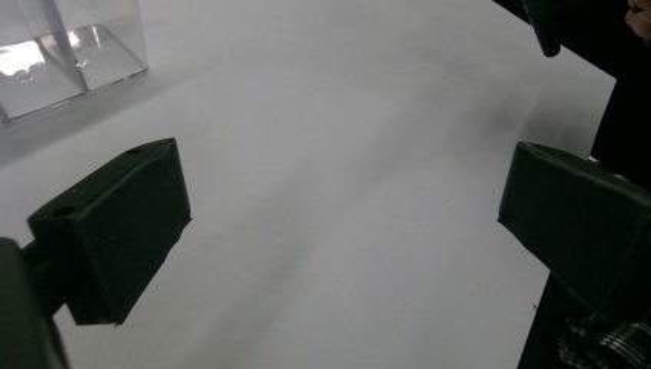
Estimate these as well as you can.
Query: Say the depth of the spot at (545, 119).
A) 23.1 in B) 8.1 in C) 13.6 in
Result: C) 13.6 in
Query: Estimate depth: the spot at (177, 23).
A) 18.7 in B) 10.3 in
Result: B) 10.3 in
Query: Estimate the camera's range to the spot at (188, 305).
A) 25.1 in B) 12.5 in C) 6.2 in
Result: C) 6.2 in
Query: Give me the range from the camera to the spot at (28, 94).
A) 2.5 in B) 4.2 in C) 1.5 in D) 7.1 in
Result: D) 7.1 in
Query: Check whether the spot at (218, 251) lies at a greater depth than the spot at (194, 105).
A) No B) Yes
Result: A) No
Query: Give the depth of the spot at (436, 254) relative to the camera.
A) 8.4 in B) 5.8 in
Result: A) 8.4 in
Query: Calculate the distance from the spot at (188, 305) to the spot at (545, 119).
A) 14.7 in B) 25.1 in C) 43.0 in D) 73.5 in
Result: A) 14.7 in
